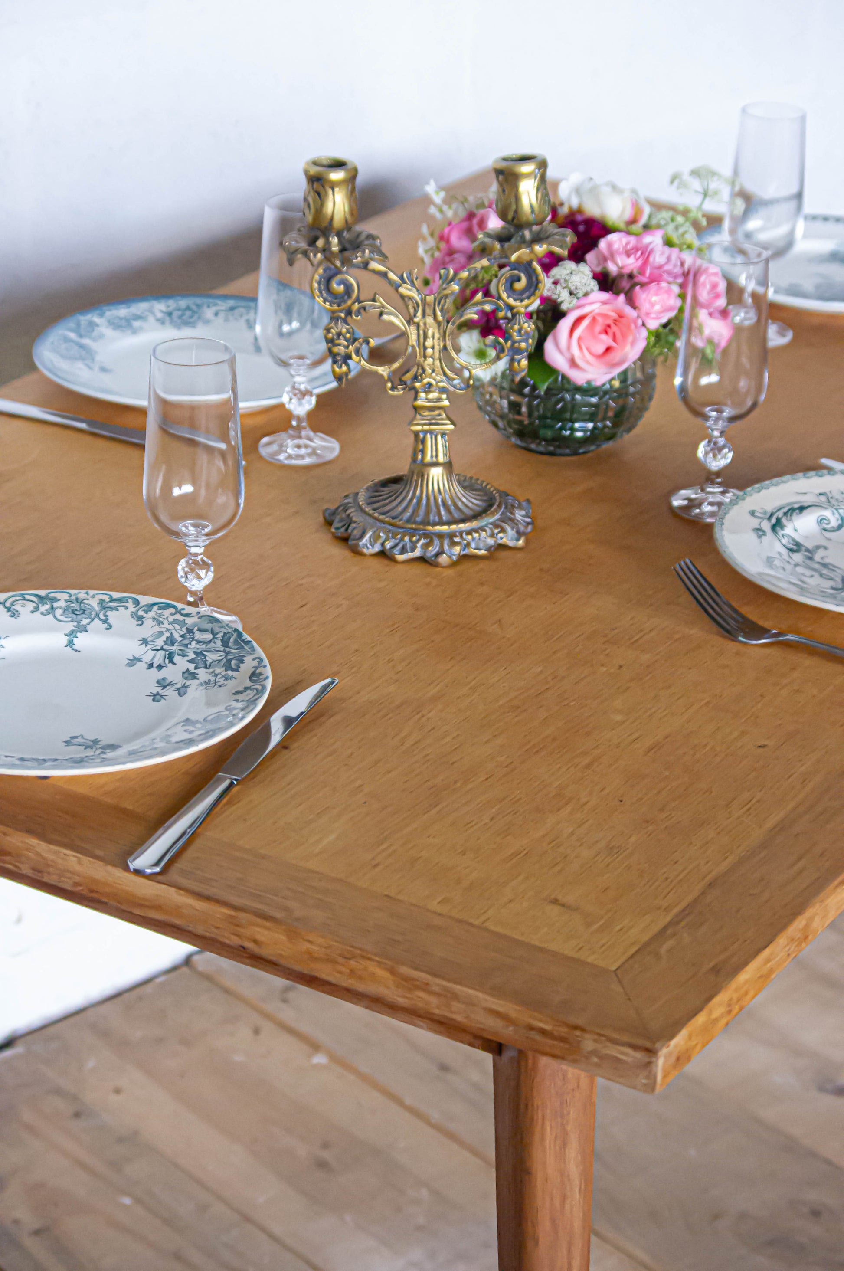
1. Please tell me whether the brass candelabra or the silver knife near (225, 782) is farther from the camera.
the brass candelabra
2. Please report the distance between the lens and the blue and white patterned plate near (146, 323).
1.59 meters
3. how long is the brass candelabra
0.26 meters
4. Give an estimate of the overall length of the blue and white patterned plate near (146, 323).
0.26 meters
5. Would you say the wine glass near (192, 455) is wider than 0.023 meters? Yes or no?
yes
